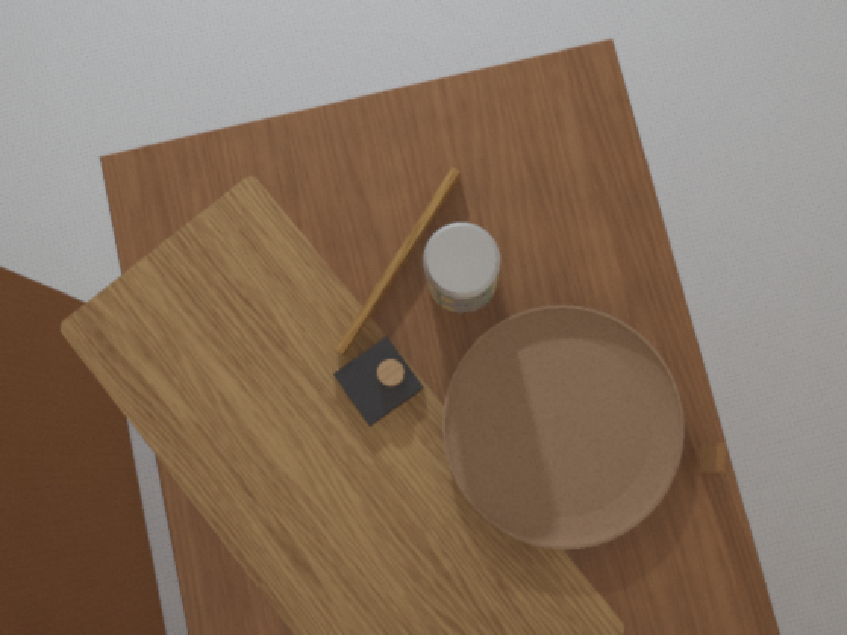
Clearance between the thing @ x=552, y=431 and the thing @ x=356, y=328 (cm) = 10.7
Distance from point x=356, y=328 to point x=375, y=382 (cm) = 5.9
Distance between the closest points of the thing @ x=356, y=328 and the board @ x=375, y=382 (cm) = 1.0
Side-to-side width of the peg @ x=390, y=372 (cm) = 2.7
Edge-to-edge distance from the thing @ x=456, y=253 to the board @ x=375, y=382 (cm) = 6.3
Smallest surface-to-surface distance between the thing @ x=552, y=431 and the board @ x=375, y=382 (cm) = 2.6
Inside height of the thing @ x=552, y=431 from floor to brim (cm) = 1.4
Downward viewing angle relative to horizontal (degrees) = 82
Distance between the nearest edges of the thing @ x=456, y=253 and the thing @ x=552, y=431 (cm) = 2.5
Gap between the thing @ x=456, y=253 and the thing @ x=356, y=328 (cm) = 2.4
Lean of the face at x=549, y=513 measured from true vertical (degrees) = 86
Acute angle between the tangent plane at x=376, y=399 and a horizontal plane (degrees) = 0
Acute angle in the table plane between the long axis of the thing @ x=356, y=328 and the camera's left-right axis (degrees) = 58
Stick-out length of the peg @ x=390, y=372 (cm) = 1.4
